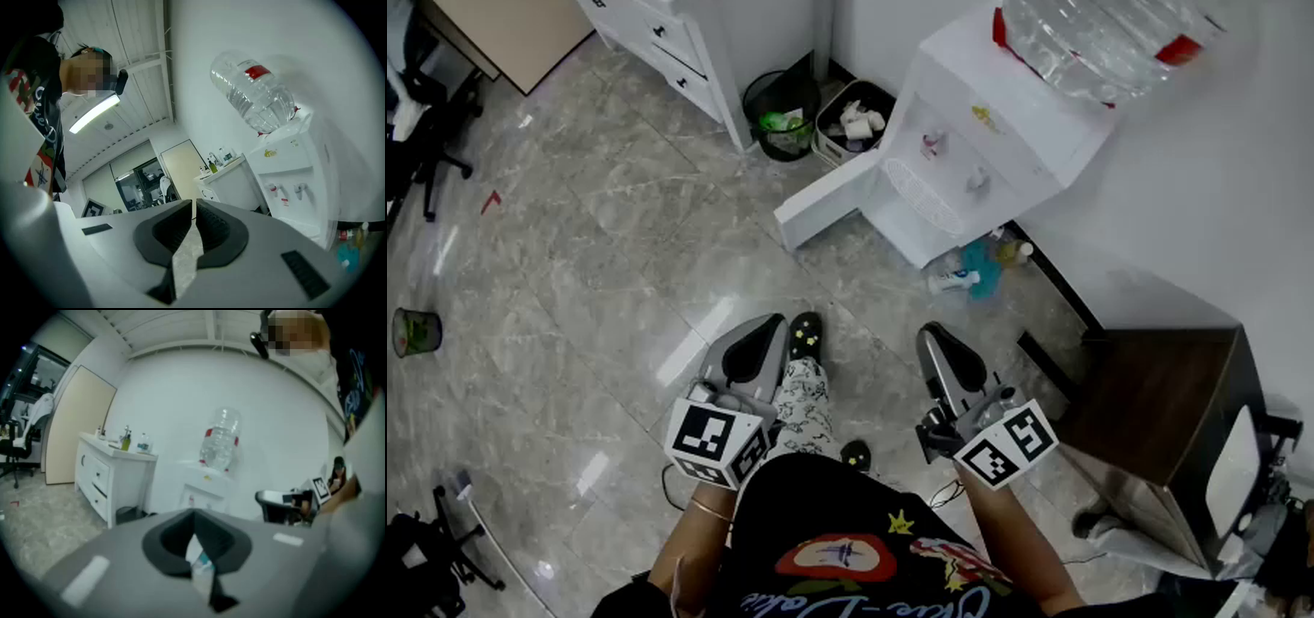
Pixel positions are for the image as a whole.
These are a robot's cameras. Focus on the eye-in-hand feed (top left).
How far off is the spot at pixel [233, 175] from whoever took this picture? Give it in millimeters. 859 mm
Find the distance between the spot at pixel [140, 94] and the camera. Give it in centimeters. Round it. 167 cm
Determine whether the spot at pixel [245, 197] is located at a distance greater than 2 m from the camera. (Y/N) N
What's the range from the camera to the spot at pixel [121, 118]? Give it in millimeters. 1911 mm
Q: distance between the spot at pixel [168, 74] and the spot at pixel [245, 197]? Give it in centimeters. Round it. 240 cm
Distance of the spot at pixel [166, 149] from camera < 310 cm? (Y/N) Y
